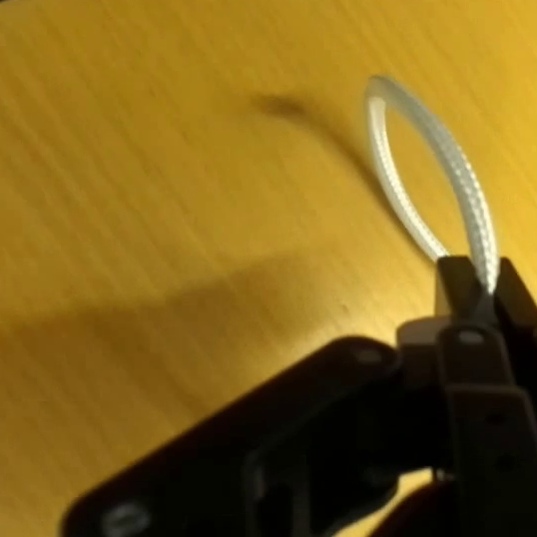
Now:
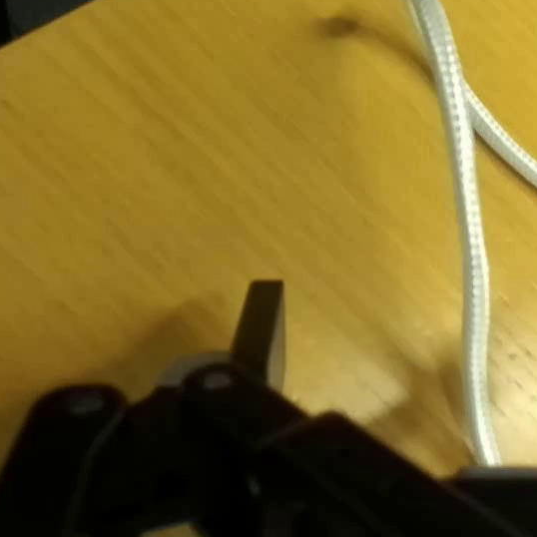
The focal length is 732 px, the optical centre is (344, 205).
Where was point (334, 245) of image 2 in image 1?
[169, 277]
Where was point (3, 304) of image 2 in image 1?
out of view
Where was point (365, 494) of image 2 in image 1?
on the gripper
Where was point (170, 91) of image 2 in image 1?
[39, 105]
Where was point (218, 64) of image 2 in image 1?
[93, 86]
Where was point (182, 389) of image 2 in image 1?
on the gripper
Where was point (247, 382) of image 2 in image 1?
on the gripper
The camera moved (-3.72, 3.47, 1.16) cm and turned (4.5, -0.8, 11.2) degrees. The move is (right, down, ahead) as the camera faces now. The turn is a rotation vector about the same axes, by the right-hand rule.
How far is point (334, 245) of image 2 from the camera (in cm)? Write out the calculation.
Same point in image 1: (169, 277)
Lens distortion: small
Corrected for the turn = (169, 277) rotated by (-4.5, 0.8, -11.2) degrees = (201, 367)
Disparity in x = 201 - 334 = -133 px
Pixels from centre = 201 - 344 = -143 px
Depth = (focal length * move right - pixels from centre * move ahead) / disparity = (732 * (-3.72) - (-143) * 1.16) / (-133) = (-2723.04 - (-165.88)) / (-133) = -2557.16 / (-133) = 19.2 cm
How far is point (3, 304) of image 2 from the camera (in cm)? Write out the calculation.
Same point in image 1: out of view, so can't triangulate
Estimated depth ~ 16.2 cm
